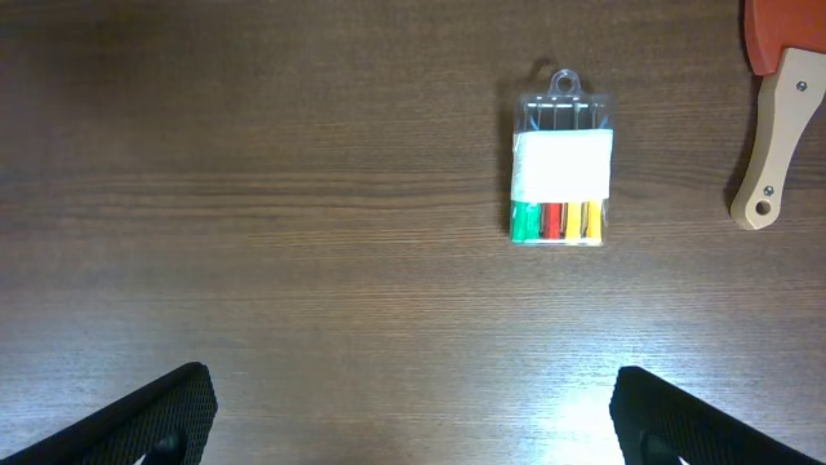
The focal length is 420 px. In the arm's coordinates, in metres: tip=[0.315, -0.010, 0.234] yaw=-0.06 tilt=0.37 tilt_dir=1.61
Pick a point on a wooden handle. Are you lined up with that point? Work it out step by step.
Wooden handle: at (793, 89)
Where the gripper would land: (422, 256)
Offset right in the picture ≈ 0.266 m
Offset up in the picture ≈ 0.124 m
Picture right, in the arm's axes = (cos(yaw), sin(yaw)) = (cos(-0.06), sin(-0.06)) = (0.998, -0.060)
Picture up, in the arm's axes = (-sin(yaw), cos(yaw)) = (0.060, 0.998)
Move = offset right × picture right + offset up × picture up = 0.266 × (0.998, -0.060) + 0.124 × (0.060, 0.998) = (0.273, 0.108) m
Target = tip + move = (0.315, -0.010) + (0.273, 0.108) = (0.588, 0.098) m
Length of the move = √(0.273² + 0.108²) = 0.294 m
Lined up (within 0.02 m)? 0.294 ≥ 0.02, so no
